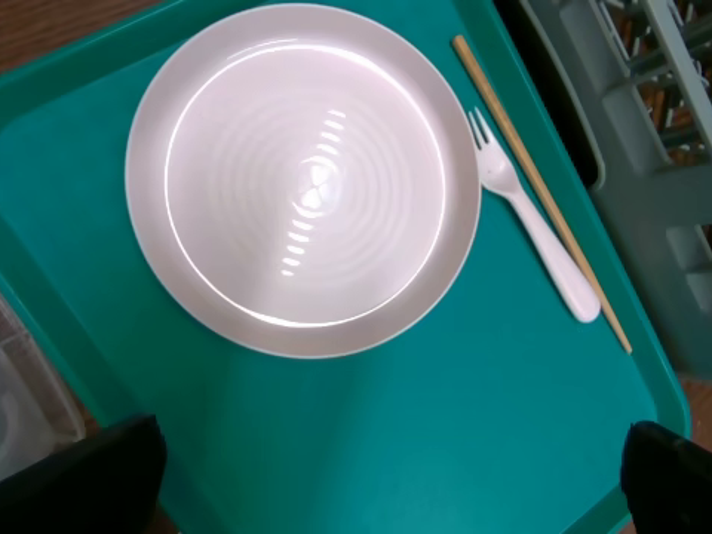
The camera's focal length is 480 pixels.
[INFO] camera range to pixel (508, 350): 30.3 cm
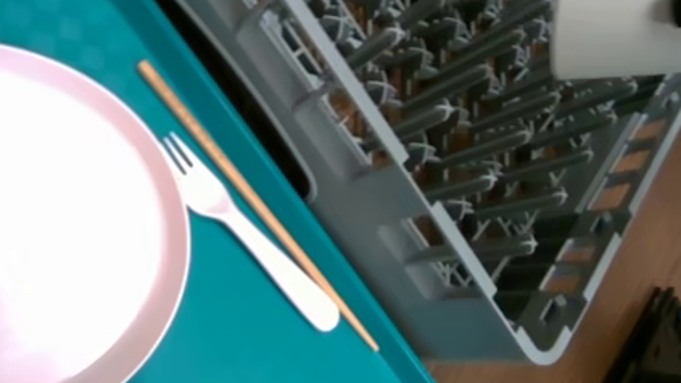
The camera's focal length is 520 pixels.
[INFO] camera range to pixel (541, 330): 34.0 cm
